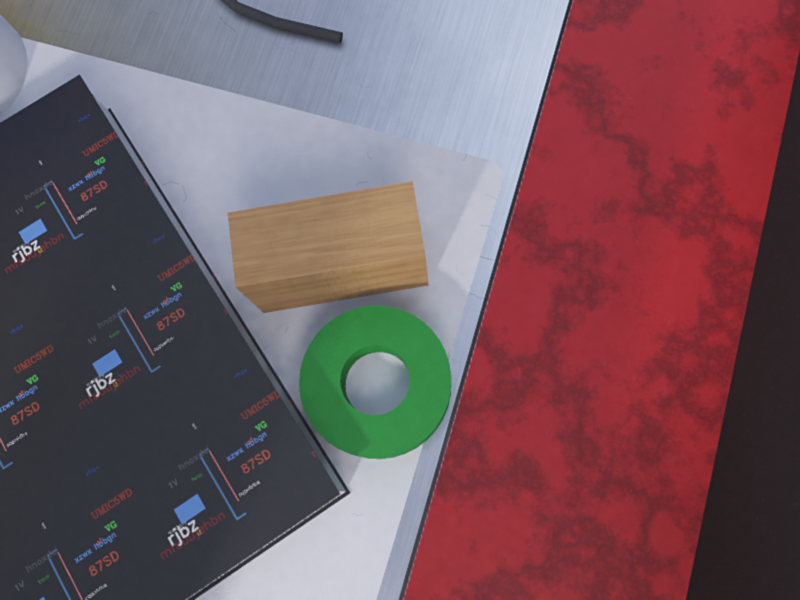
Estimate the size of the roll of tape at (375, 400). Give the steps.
Actual span ≈ 7.0 cm
Edges: (375, 305), (375, 458)
Apparent span = 458 − 305 = 153 px
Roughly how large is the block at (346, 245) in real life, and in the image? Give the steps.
Actual span ≈ 8.3 cm
Edges: (233, 265), (421, 233)
Apparent span = √((421 − 233)² + (265 − 233)²) = 191 px
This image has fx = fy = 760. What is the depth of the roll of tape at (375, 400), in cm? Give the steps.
Distance = focal length × actual span / apparent span = 760 × 7.0 / 153 = 34.8 cm
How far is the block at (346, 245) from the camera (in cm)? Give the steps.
Distance = focal length × actual span / apparent span = 760 × 8.3 / 191 = 33.0 cm
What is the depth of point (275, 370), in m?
0.371
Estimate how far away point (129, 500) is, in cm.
32.6
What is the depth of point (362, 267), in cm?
33.0
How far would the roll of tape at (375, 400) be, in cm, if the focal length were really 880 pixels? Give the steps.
Distance = focal length × actual span / apparent span = 880 × 7.0 / 153 = 40.3 cm
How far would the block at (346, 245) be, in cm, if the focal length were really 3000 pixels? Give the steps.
Distance = focal length × actual span / apparent span = 3000 × 8.3 / 191 = 130.4 cm
